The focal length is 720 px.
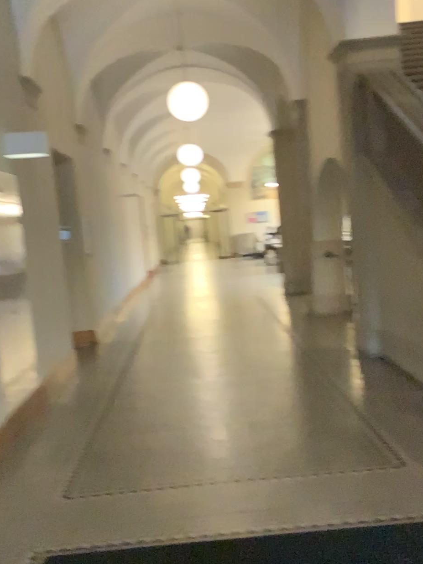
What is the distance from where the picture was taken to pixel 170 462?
4749mm

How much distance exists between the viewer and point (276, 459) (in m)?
4.65

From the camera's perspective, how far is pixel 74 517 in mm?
4030

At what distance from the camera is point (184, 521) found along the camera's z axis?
3.85 metres

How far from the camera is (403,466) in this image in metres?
4.34

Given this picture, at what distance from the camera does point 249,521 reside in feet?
12.4
